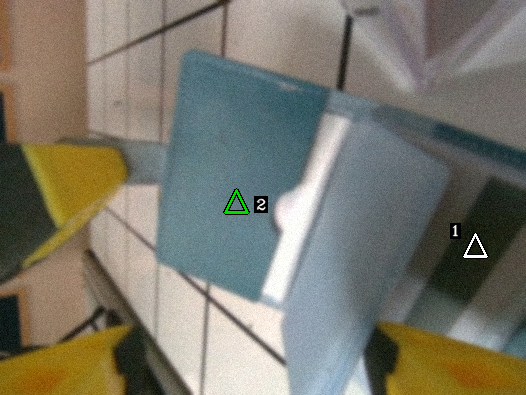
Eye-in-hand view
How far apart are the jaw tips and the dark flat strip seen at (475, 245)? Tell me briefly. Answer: Around 0.074 m to the dark flat strip seen at (475, 245).
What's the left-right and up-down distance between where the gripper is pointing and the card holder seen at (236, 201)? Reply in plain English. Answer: Needs 0.006 m to the left and 0.011 m up to point at the card holder seen at (236, 201).
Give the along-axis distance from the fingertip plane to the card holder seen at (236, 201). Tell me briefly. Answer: 0.068 m from the fingertips.
